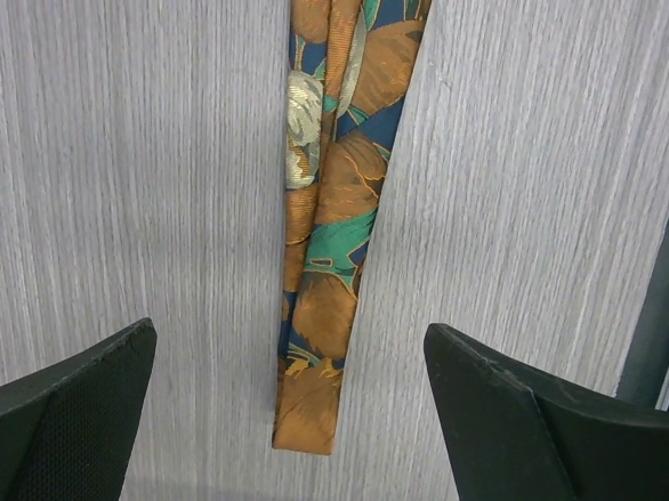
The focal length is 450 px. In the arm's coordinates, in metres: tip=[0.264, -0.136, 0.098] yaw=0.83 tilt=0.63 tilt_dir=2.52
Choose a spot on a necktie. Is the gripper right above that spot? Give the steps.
Necktie: at (353, 48)
Going straight down, the gripper lands at: (309, 278)
Gap right in the picture ≈ 0.018 m
Gap up in the picture ≈ 0.103 m
Picture right, in the arm's axes = (cos(yaw), sin(yaw)) = (cos(0.83), sin(0.83)) = (0.675, 0.738)
Picture up, in the arm's axes = (-sin(yaw), cos(yaw)) = (-0.738, 0.675)
Move = gap right * picture right + gap up * picture up = 0.018 * (0.675, 0.738) + 0.103 * (-0.738, 0.675) = (-0.064, 0.083) m
Target = tip + move = (0.264, -0.136) + (-0.064, 0.083) = (0.200, -0.053) m
Distance to move = sqrt((-0.064)^2 + 0.083^2) = 0.105 m
Lined up (within 0.02 m)? 0.105 >= 0.02, so no
